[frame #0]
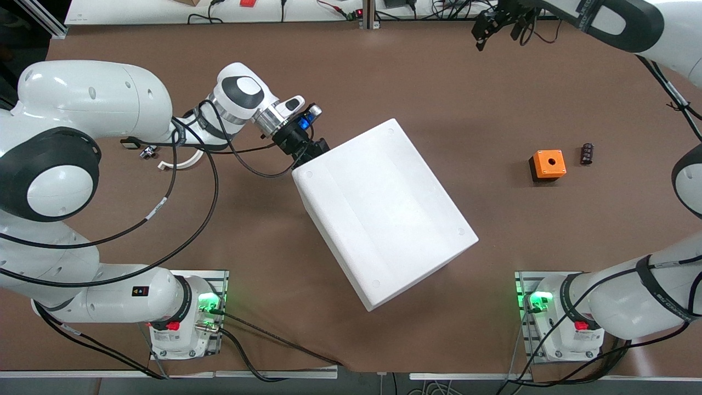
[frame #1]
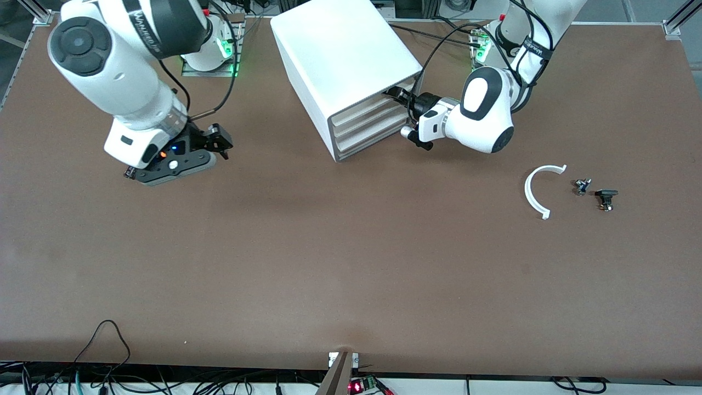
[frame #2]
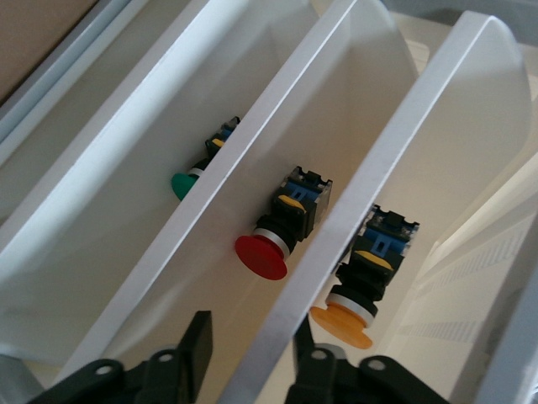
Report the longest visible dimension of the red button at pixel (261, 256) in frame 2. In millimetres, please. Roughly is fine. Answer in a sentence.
Tip to tip, the red button at pixel (261, 256) in frame 2 measures about 39 mm.
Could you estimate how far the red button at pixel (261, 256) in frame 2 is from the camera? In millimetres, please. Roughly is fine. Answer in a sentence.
Looking through the camera, the red button at pixel (261, 256) in frame 2 is about 213 mm away.
